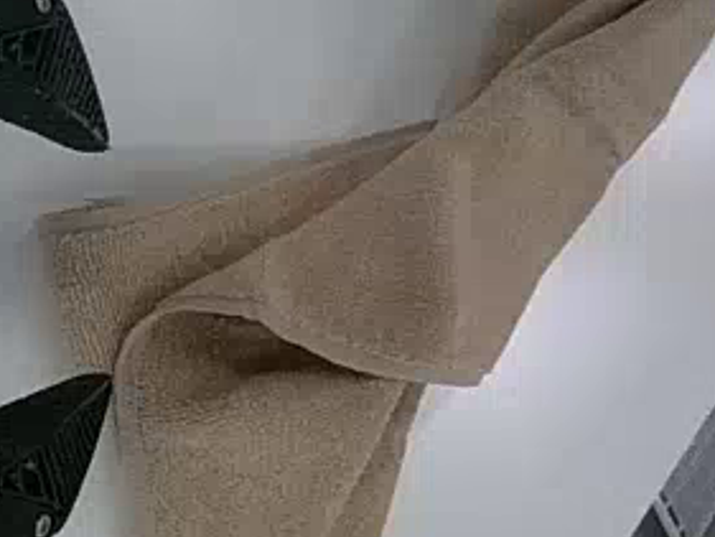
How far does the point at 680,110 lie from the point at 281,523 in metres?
0.432

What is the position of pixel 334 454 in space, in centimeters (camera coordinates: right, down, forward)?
(-1.1, 8.7, 26.0)

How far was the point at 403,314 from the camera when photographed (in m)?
0.270

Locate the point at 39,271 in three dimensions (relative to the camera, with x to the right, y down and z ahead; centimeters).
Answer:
(-12.7, 0.1, 21.1)

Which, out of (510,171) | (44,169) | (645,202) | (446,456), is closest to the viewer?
(44,169)

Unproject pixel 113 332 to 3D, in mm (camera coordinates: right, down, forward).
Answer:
(-102, 27, 223)

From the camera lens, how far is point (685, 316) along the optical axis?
465 millimetres

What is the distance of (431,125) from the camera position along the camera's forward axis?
1.027 ft

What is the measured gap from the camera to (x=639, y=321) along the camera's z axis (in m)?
0.432

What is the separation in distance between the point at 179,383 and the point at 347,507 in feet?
0.360

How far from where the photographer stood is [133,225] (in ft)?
0.741

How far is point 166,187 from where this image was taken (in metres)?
0.238

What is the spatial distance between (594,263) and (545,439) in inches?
4.98

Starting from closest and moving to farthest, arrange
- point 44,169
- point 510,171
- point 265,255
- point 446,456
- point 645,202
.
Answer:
point 44,169 < point 265,255 < point 510,171 < point 446,456 < point 645,202

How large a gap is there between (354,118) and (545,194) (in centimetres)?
11.1

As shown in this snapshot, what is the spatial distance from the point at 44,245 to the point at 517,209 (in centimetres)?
22.6

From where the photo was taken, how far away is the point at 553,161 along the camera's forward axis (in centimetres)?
30.2

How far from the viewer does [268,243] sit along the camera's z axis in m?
0.254

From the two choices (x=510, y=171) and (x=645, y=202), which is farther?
(x=645, y=202)

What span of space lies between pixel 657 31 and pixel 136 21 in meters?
0.266

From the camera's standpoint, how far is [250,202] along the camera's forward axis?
0.251m

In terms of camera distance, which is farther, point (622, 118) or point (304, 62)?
point (622, 118)

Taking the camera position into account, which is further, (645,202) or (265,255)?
(645,202)
